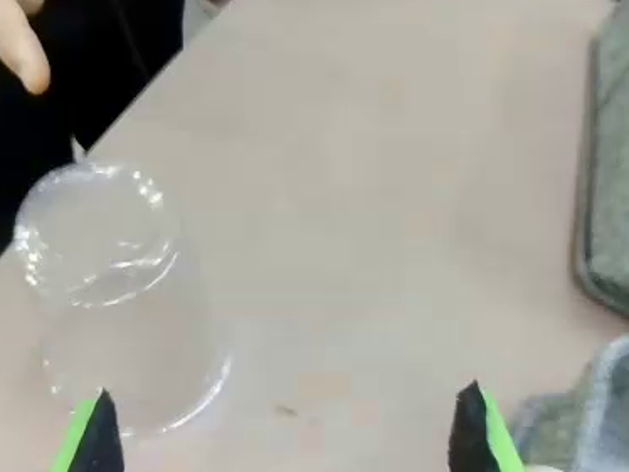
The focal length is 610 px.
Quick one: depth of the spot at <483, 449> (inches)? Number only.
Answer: 4.6
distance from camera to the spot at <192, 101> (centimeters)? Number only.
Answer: 37.2
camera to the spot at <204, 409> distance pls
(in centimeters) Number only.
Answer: 26.6
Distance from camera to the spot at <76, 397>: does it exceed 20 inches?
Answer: No
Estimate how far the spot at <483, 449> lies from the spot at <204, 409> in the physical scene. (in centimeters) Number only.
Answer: 17.5
